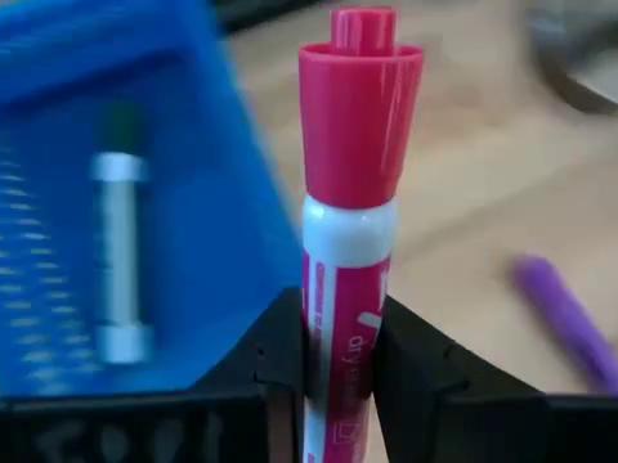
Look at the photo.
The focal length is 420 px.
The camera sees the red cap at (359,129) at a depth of 5.4cm.
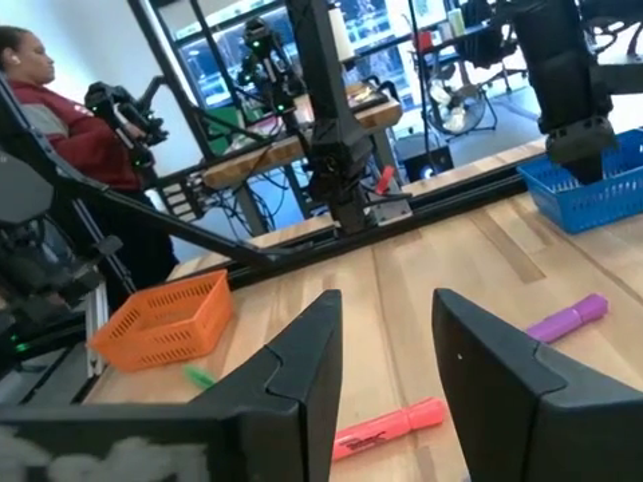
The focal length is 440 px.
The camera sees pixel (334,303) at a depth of 9.4cm.
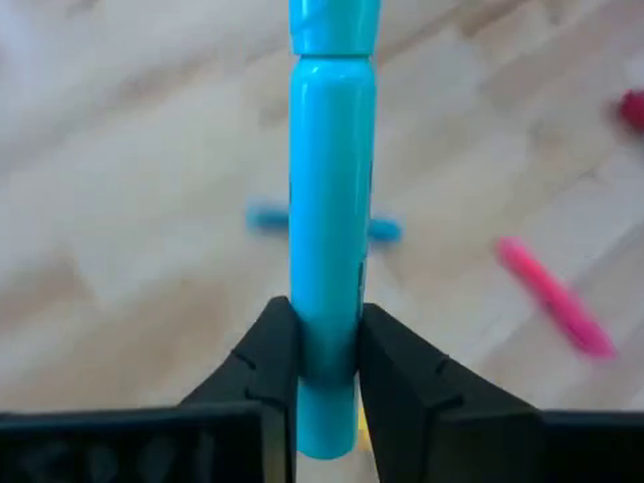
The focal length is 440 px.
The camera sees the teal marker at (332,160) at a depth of 8.2cm.
